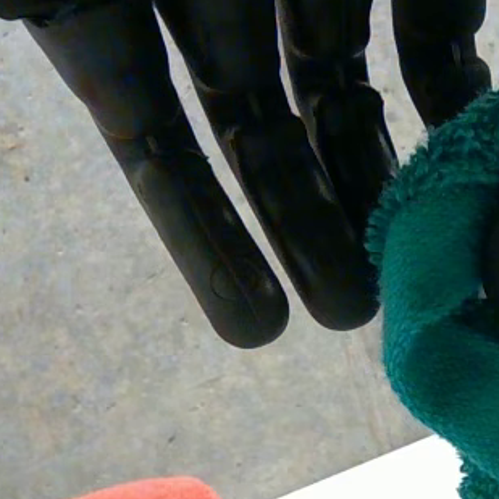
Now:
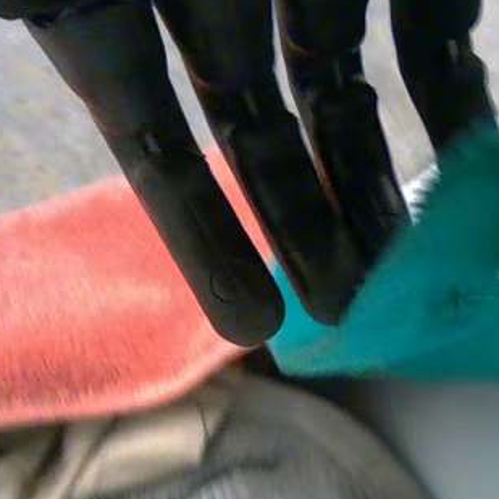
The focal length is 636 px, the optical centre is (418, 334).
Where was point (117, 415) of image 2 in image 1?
out of view
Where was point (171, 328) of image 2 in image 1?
out of view
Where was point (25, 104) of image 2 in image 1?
[74, 308]
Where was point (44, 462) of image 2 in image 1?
out of view
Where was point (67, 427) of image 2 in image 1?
out of view
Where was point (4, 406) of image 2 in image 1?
out of view
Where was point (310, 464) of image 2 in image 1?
out of view
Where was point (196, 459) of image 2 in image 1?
out of view
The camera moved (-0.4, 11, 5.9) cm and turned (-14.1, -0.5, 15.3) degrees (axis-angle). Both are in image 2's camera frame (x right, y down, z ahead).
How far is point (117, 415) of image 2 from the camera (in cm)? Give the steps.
Same point in image 1: out of view, so can't triangulate
Depth ≈ 23.6 cm
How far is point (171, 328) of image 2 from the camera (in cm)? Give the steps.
Same point in image 1: out of view, so can't triangulate
Depth ≈ 24.5 cm
